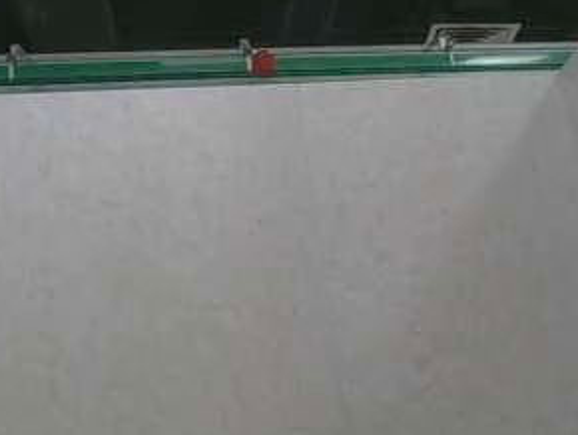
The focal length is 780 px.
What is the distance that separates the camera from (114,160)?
5.446 feet

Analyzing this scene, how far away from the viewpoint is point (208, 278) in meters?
1.588

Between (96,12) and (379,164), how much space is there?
275.8 centimetres

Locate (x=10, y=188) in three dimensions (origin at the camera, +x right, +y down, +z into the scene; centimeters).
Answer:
(-55.1, -5.4, 161.3)

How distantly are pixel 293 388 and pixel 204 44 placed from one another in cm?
372.3

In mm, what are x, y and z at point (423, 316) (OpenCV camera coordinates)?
(282, 207, 1607)

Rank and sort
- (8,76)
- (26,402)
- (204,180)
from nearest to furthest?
1. (26,402)
2. (204,180)
3. (8,76)

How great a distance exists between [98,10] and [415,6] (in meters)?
1.870

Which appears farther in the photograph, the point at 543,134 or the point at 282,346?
the point at 543,134

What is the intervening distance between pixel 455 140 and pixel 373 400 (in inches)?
24.59

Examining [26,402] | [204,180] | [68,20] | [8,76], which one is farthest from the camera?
[68,20]

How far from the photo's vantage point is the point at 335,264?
1.629 m

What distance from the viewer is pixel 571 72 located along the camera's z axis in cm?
176.9

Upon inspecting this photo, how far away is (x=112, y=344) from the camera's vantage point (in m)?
1.515

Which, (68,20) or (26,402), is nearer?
(26,402)

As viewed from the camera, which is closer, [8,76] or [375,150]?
[375,150]

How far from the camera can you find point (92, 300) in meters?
1.544

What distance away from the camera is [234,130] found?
1.718m

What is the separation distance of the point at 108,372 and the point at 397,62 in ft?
8.781

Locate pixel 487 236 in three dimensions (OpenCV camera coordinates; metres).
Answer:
(0.436, 0.042, 1.692)

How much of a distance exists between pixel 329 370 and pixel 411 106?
639mm

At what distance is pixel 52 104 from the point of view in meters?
1.551

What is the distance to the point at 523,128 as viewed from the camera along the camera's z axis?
1805 mm
